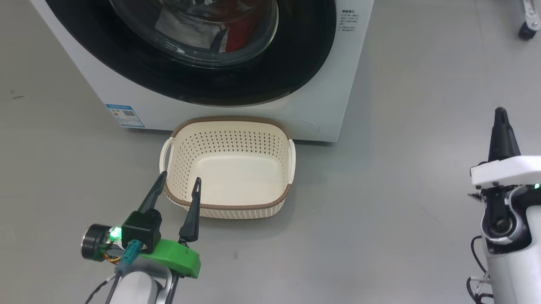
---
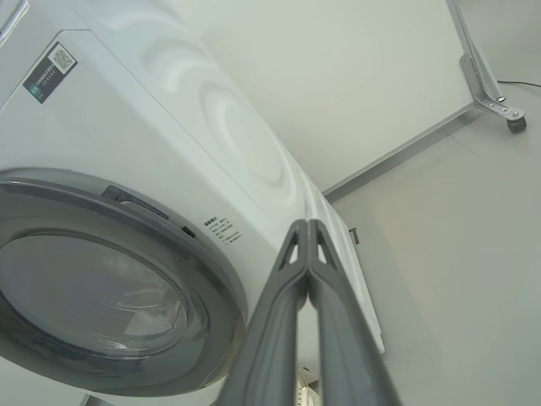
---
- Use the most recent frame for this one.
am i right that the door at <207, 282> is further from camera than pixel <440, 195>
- No.
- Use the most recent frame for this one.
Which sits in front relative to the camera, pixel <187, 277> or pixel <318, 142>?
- Pixel <187, 277>.
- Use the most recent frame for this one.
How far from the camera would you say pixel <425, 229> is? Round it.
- Around 0.68m.
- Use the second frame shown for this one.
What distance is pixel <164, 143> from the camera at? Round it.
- Around 0.33m.
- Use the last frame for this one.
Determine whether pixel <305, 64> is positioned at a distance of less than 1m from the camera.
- Yes.
